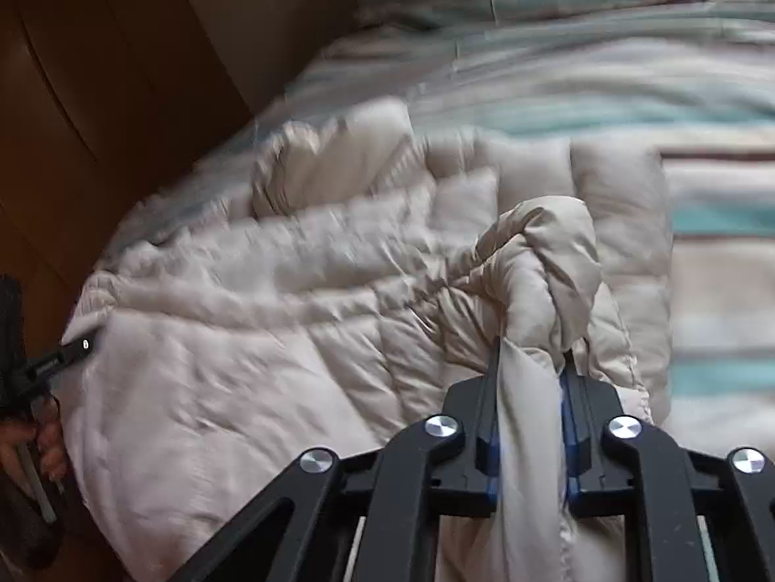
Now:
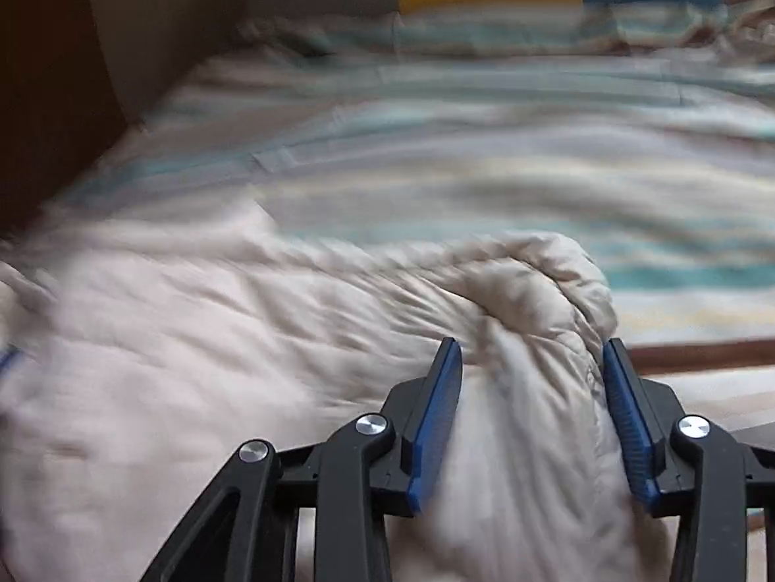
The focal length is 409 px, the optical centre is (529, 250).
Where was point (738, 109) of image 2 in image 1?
[771, 33]
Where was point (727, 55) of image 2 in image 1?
out of view
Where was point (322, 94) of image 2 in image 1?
[441, 54]
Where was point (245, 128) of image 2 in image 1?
[383, 83]
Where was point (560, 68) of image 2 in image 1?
[625, 17]
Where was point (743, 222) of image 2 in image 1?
[733, 93]
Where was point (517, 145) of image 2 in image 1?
[578, 63]
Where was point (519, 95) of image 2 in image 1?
[591, 38]
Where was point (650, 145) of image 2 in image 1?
[671, 54]
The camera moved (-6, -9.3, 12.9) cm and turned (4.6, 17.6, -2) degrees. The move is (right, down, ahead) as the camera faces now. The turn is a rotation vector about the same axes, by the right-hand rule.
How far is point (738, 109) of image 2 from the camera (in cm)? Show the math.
Match in image 1: (771, 33)
Lens distortion: too large to triangulate
Estimated depth ≈ 46.7 cm
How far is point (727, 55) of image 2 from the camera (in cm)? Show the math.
Match in image 1: out of view, so can't triangulate
Estimated depth ≈ 63.2 cm
